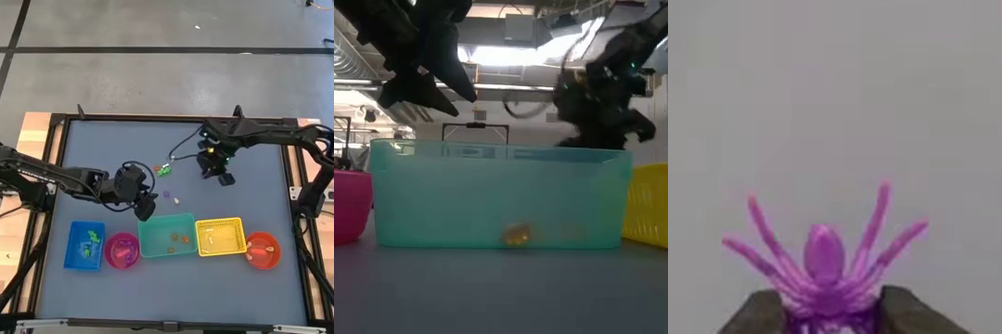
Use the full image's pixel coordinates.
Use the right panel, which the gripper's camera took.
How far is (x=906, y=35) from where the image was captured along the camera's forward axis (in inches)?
7.00

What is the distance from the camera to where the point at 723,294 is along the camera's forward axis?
0.165m

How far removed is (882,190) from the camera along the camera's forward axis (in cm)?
17.0

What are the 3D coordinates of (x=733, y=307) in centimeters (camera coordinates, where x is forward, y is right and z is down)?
(16.5, -2.4, 3.4)

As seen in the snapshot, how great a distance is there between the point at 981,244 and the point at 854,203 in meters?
0.031

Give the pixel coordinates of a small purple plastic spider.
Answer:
(819,268)

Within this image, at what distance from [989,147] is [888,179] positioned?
25 millimetres

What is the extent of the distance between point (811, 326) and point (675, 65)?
0.097 m

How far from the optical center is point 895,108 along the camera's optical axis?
0.571ft

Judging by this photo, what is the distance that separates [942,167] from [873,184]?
0.017m

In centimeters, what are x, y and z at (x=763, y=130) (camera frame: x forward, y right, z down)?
(17.4, -1.8, -0.9)

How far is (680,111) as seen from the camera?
0.175 metres

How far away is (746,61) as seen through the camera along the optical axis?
177mm

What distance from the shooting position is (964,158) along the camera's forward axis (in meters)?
0.172

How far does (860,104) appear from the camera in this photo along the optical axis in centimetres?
17.5
